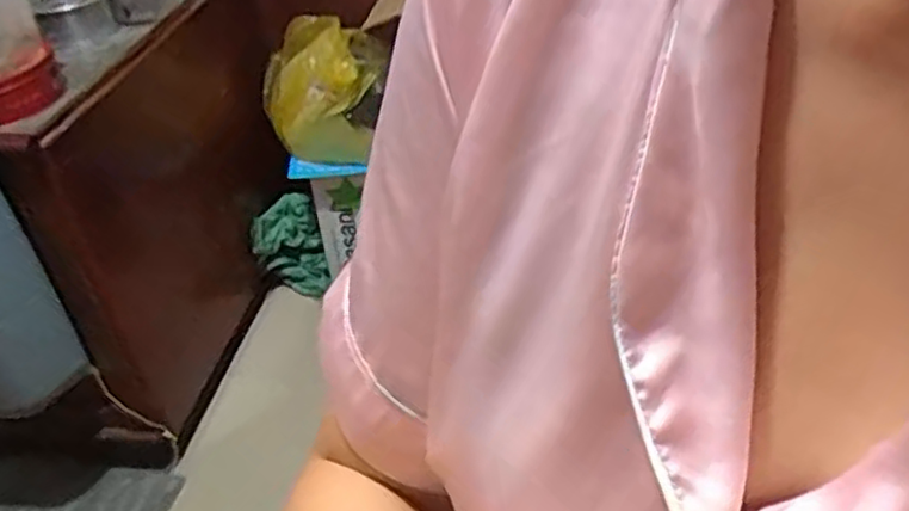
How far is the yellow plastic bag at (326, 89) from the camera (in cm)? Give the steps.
Edge pixels: (326, 15), (326, 163)
Real span ≈ 32.4 cm
Span in pixels = 163 - 15 = 148 px
Focal length ≈ 790 px
Distance from the camera = focal length * real span / span in pixels = 790 * 32.4 / 148 = 172.9 cm
